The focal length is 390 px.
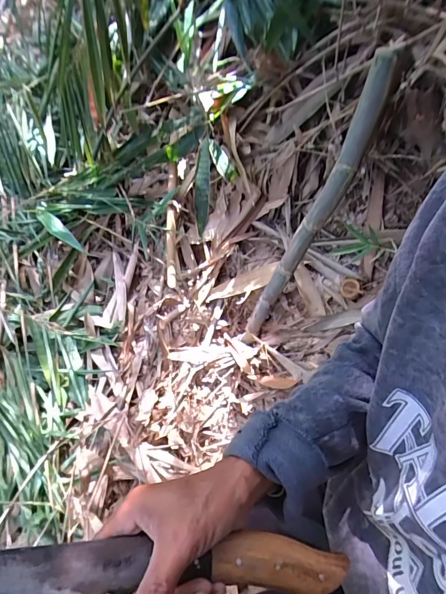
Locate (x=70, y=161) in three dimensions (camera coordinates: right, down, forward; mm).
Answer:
(-565, -500, 1428)

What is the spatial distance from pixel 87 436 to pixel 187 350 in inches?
14.13

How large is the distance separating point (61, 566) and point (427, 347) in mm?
295

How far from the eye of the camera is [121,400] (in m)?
1.140

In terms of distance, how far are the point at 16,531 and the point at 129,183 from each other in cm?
116.2

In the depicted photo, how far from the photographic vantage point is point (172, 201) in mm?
1150

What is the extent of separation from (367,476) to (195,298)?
33.91 inches

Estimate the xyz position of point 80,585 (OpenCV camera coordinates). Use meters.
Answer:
(-0.097, 0.195, 0.262)

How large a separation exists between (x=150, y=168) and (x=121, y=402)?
72.4cm

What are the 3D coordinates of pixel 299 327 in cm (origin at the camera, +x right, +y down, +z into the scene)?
(20.1, 8.1, 102.4)

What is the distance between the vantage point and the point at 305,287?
3.418 feet

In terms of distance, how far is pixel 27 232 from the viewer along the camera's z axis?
136.8 cm

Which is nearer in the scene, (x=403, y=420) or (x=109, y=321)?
(x=403, y=420)

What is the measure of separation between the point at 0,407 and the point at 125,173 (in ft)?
2.652

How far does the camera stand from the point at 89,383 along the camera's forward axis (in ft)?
4.022

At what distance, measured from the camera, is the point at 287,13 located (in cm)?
89.5

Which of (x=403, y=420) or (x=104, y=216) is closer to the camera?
(x=403, y=420)

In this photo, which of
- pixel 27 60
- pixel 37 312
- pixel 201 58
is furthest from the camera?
pixel 27 60

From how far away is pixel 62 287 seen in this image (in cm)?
141.5

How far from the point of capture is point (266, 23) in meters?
0.953

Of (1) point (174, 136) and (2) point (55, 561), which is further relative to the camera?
(1) point (174, 136)

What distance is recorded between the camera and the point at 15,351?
4.288 ft

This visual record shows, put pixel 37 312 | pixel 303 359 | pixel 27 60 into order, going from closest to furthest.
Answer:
pixel 303 359 < pixel 37 312 < pixel 27 60
